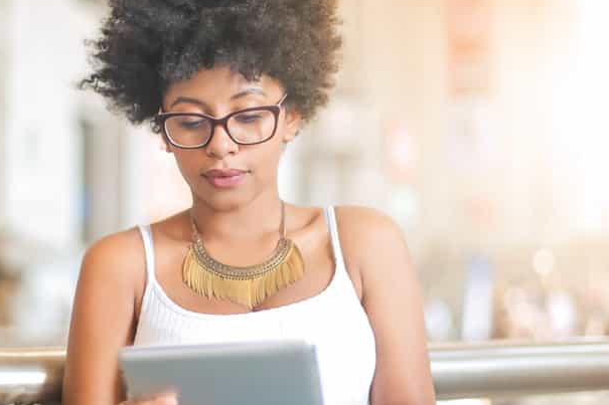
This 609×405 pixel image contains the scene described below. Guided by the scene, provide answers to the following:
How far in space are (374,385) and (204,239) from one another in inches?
12.8

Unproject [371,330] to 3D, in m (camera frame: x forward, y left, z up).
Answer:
(1.59, -0.09, -0.18)

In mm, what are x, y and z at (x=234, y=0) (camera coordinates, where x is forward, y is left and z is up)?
(1686, 103, 296)

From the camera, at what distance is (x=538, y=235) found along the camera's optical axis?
18.3 metres

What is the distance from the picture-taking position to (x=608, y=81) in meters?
18.8

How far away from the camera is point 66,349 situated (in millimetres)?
1521

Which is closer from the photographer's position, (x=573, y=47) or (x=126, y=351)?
(x=126, y=351)

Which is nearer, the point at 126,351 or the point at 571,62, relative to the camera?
the point at 126,351

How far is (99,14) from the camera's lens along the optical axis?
1005cm

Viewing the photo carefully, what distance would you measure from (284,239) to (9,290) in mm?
6358

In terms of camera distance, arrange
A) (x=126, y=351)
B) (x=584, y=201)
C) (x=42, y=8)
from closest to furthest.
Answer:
(x=126, y=351)
(x=42, y=8)
(x=584, y=201)

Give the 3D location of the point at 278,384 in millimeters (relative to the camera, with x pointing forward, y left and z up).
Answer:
(1215, 28, -195)

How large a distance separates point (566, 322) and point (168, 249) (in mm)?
13594

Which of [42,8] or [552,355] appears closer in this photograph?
[552,355]

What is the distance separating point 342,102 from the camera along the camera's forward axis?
15183 mm

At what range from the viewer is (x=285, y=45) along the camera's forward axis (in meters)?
1.64

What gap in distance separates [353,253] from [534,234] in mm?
17247

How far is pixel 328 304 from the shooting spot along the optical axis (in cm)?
156

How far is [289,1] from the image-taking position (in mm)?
1710

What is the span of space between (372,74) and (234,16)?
14693 millimetres

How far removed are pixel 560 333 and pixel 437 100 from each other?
4808 millimetres

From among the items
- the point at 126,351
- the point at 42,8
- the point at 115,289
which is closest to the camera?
the point at 126,351

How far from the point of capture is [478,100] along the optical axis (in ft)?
60.3
